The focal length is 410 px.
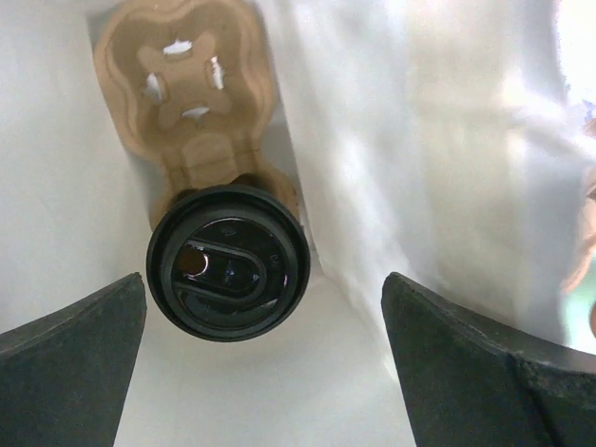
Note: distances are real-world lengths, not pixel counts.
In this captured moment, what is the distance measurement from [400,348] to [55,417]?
96 millimetres

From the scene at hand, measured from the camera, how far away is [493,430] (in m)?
0.078

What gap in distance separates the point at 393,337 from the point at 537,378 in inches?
2.88

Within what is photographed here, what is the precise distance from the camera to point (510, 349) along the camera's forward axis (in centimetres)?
8.1

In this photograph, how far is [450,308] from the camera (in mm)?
107

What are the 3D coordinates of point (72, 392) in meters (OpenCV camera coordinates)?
(-0.051, 0.038, 0.088)

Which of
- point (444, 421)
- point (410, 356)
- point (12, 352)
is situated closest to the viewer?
point (12, 352)

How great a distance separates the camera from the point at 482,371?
0.269 feet

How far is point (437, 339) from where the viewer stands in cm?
10.2

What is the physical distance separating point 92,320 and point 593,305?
18.74 inches

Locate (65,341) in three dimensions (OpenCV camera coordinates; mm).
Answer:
(-51, 26, 85)

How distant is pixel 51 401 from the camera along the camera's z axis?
0.262 ft

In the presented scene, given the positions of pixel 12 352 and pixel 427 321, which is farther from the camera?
pixel 427 321

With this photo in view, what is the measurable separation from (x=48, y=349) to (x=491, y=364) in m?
0.087

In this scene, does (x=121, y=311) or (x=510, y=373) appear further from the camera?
(x=121, y=311)

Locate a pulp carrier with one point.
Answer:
(185, 63)

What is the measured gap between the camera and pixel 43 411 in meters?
0.077

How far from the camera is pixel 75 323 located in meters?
0.091
